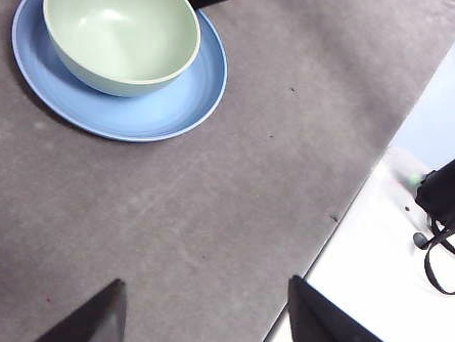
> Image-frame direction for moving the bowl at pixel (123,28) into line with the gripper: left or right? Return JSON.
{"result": "right"}
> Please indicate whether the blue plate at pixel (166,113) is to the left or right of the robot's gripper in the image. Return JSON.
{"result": "left"}
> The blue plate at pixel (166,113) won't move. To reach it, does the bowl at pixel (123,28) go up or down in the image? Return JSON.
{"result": "down"}
